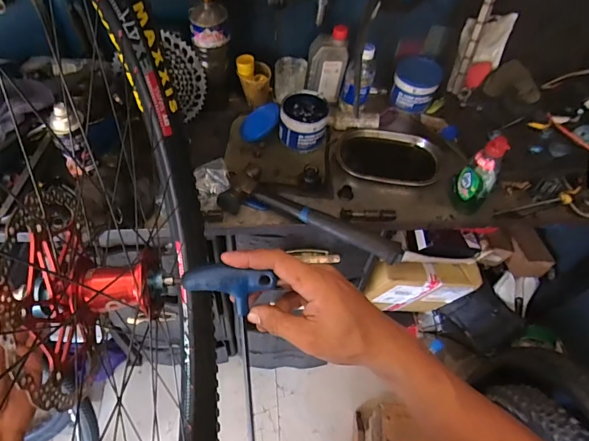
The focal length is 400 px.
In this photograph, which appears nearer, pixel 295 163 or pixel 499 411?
pixel 499 411

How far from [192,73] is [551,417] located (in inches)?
43.41

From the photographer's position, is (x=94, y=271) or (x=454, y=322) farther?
(x=454, y=322)

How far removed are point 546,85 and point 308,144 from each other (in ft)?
1.915

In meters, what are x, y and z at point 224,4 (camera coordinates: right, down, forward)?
(-0.147, -0.451, 0.830)

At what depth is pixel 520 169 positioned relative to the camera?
875 millimetres

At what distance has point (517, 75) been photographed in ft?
3.089

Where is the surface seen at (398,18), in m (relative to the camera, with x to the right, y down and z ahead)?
(0.212, -0.417, 0.858)

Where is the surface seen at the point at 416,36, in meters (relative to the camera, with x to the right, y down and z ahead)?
(0.278, -0.426, 0.966)

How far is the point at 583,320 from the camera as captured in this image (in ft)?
3.935

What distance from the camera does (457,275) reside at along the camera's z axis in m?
1.178

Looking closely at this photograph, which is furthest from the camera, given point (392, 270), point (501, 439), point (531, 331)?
point (531, 331)

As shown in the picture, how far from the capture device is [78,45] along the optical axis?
84.0 cm

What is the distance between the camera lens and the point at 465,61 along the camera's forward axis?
35.74 inches

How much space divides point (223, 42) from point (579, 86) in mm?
800

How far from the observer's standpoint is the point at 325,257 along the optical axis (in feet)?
2.834

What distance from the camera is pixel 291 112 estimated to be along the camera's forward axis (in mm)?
897

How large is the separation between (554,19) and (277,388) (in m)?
1.303

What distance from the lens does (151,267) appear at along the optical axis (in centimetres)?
37.2

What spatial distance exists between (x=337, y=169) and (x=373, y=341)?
1.878 feet

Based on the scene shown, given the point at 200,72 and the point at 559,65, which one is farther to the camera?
the point at 559,65

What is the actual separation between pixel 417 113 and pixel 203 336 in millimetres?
711

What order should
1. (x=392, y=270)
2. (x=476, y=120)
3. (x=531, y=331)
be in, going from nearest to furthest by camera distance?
(x=476, y=120)
(x=392, y=270)
(x=531, y=331)
